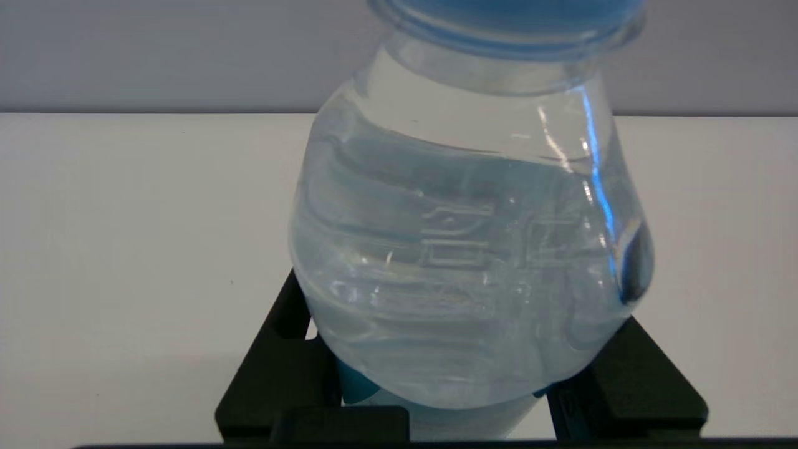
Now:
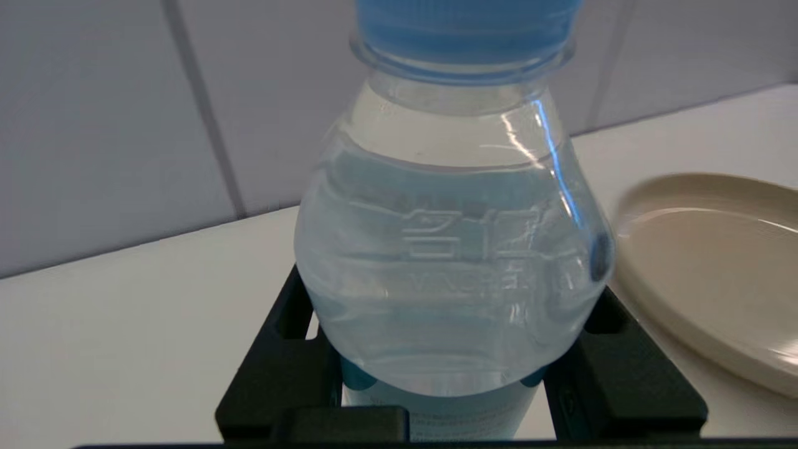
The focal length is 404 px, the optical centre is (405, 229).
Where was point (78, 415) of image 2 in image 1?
[272, 268]
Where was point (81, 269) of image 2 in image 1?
[275, 119]
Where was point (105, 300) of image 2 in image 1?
[298, 156]
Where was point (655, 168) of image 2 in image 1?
out of view
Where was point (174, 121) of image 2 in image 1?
out of view
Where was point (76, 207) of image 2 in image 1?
[290, 47]
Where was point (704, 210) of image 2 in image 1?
out of view
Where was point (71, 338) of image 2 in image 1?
[265, 185]
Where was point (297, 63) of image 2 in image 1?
out of view
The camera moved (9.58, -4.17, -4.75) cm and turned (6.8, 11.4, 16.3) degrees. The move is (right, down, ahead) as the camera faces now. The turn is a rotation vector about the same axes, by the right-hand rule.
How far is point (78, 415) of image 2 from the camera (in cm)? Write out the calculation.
Match in image 1: (272, 268)
Lens distortion: small
Without the rotation = (272, 268) rotated by (-6.8, -11.4, -16.3) degrees = (198, 375)
Shift in x = 198 - 78 = 120 px
Pixels from centre = 198 - 405 = -207 px
Depth = (focal length * move right - pixels from centre * move ahead) / shift = (404 * 9.58 - (-207) * (-4.75)) / 120 = (3870.32 - 983.25) / 120 = 2887.07 / 120 = 24.1 cm
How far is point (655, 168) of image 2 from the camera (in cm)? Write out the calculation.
Match in image 1: out of view, so can't triangulate
Estimated depth ~ 44.4 cm
